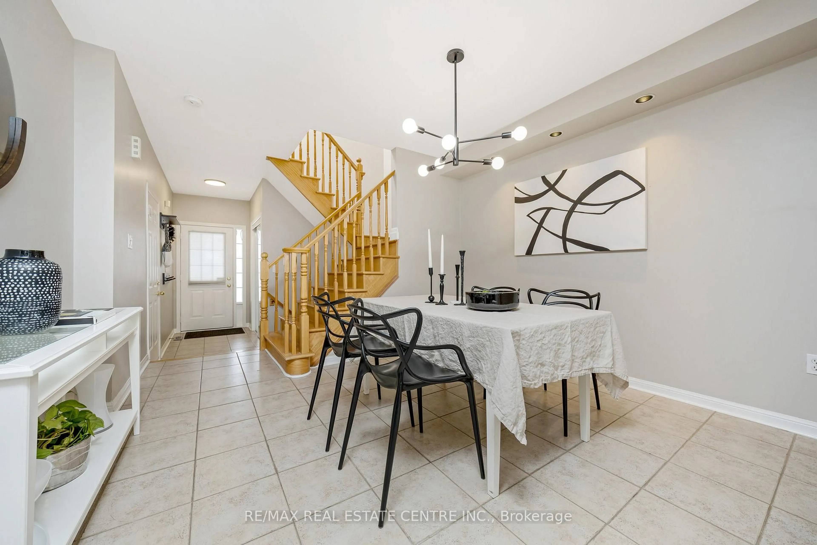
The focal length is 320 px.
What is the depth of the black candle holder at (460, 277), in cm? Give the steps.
Endpoints: (459, 250), (459, 305)
Physical size ≈ 36.2 cm
Size in pixels = 305 - 250 = 55 px
Depth = focal length × physical size / size in pixels = 320 × 36.2 / 55 = 210.6 cm
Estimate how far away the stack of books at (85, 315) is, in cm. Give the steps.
Endpoints: (59, 317), (113, 315)
Physical size ≈ 24.7 cm
Size in pixels = √((113 - 59)² + (317 - 315)²) = 54 px
Depth = focal length × physical size / size in pixels = 320 × 24.7 / 54 = 146.4 cm
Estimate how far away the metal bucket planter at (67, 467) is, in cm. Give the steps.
Endpoints: (91, 436), (44, 491)
Physical size ≈ 28.0 cm
Size in pixels = √((91 - 44)² + (491 - 436)²) = 72 px
Depth = focal length × physical size / size in pixels = 320 × 28.0 / 72 = 124.4 cm
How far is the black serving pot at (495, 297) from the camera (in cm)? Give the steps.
Endpoints: (465, 298), (519, 298)
Physical size ≈ 30.6 cm
Size in pixels = 519 - 465 = 54 px
Depth = focal length × physical size / size in pixels = 320 × 30.6 / 54 = 181.3 cm
